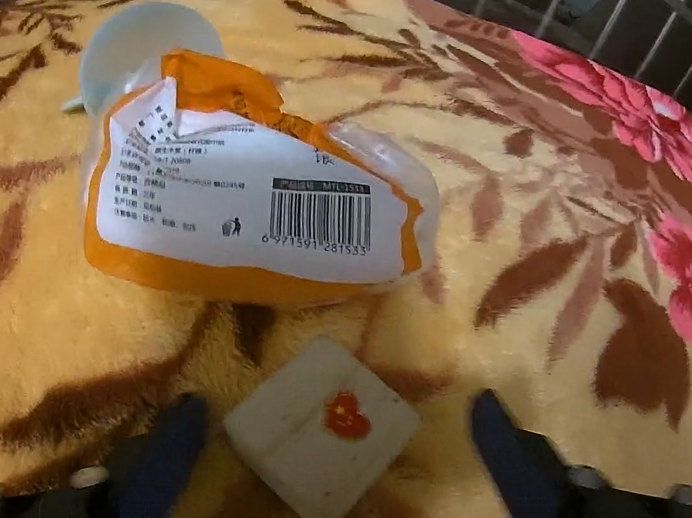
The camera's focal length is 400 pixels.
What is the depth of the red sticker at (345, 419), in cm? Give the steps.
Real size ≈ 1.1 cm
Edge pixels: (333, 397), (357, 440)
Size in the image = sqrt((357 - 333)^2 + (440 - 397)^2) = 49 px
Distance from the camera = focal length * real size / size in the image = 400 * 1.1 / 49 = 9.0 cm
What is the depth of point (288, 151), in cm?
11.0
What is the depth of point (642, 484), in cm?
12.8
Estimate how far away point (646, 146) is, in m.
0.332
